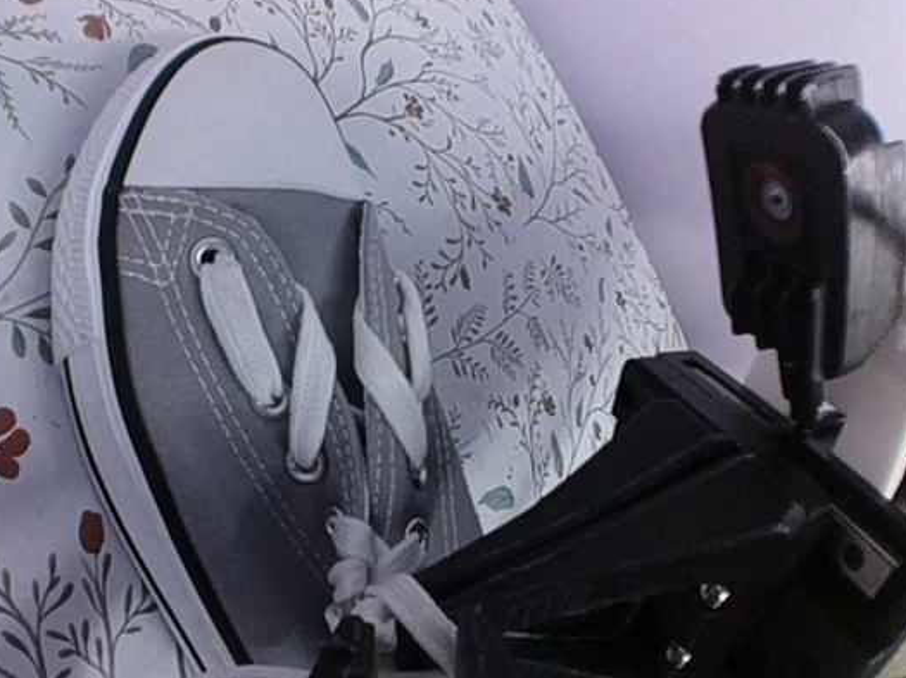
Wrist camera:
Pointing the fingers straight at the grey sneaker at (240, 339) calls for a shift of 0.036m left and 0.037m up.
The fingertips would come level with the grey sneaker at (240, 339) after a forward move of 0.043m.
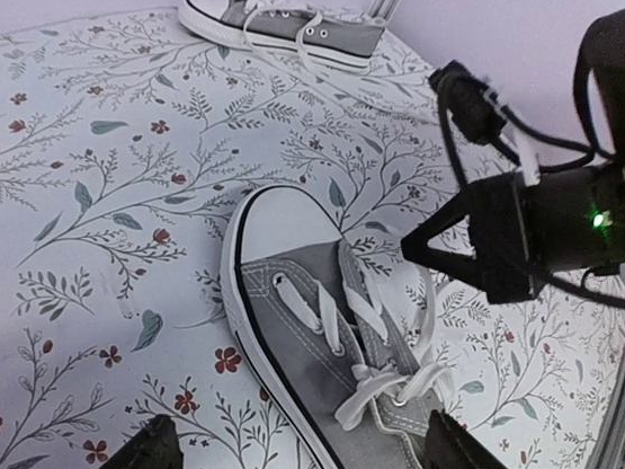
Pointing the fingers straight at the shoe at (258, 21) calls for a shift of 0.051m left and 0.146m up.
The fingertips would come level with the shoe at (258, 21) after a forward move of 0.393m.
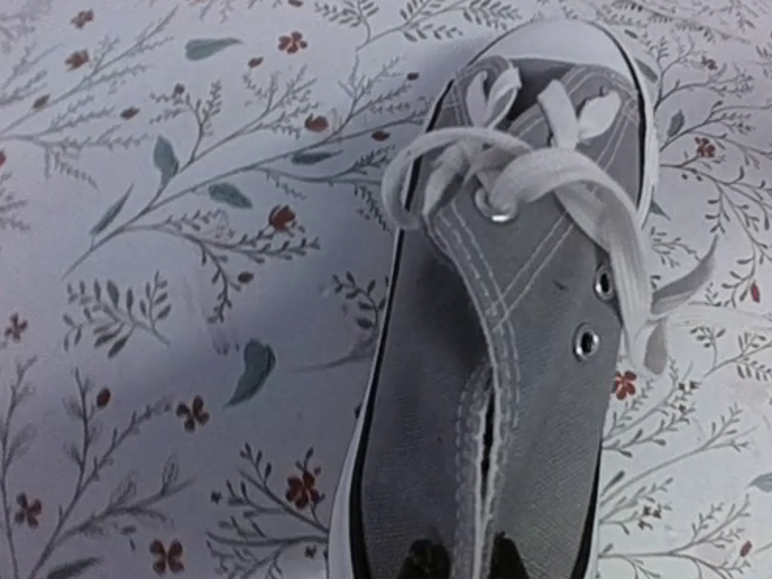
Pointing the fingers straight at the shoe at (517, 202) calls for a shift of 0.011m right and 0.056m up.
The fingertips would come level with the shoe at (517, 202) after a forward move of 0.048m.
